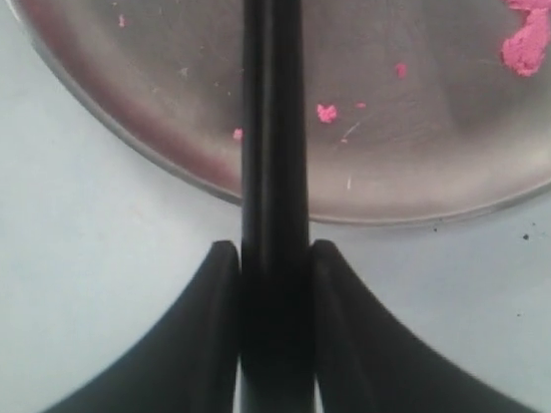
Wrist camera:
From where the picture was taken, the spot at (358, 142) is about eighteen centimetres away.
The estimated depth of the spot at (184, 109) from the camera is eighteen centimetres.
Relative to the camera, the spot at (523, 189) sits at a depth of eighteen centimetres.
